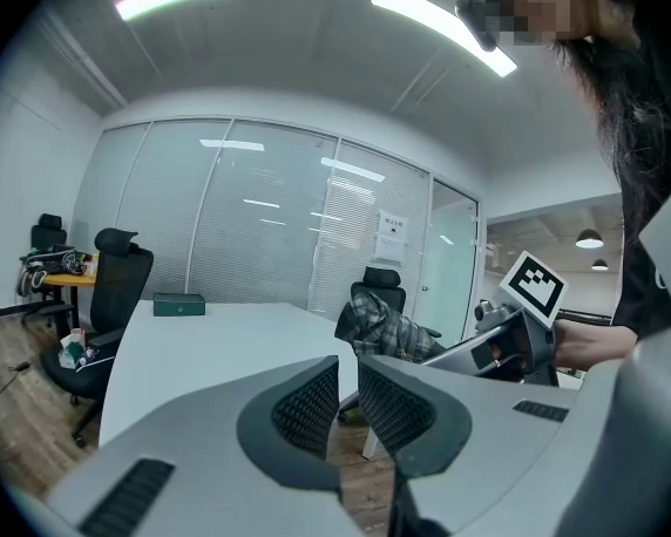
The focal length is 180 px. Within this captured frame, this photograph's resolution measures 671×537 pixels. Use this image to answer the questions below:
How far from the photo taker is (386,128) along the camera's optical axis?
62.44 inches

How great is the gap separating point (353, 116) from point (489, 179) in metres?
2.076

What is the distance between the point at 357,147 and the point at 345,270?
1.207 m

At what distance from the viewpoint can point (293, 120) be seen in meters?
1.398

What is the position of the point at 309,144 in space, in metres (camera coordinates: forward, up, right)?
(1.436, 1.135, -0.254)

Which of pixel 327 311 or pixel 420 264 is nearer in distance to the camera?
pixel 327 311

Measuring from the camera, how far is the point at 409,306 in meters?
1.668

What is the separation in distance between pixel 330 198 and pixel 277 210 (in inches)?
18.11

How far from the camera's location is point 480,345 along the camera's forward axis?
0.379 feet

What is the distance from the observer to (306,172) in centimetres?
144.2

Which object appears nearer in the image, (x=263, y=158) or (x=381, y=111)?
(x=263, y=158)

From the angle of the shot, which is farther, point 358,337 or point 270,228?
point 270,228

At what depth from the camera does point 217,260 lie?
1.316m

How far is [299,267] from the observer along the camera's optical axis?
4.780 ft

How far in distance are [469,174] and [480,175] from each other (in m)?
0.258

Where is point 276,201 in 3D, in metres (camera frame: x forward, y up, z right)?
(1.399, 0.561, -0.496)

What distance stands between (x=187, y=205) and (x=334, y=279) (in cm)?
143.3

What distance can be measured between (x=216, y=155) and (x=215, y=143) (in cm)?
13.5

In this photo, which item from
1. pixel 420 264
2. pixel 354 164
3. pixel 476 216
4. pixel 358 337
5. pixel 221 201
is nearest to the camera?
pixel 358 337

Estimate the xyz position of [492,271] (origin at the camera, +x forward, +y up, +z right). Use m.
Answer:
(2.381, -0.041, 2.652)

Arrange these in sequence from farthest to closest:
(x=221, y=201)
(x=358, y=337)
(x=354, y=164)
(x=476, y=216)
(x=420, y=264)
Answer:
(x=476, y=216), (x=420, y=264), (x=354, y=164), (x=221, y=201), (x=358, y=337)

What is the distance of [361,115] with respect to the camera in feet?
5.014

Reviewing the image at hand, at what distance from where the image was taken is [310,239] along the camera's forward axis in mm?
1468
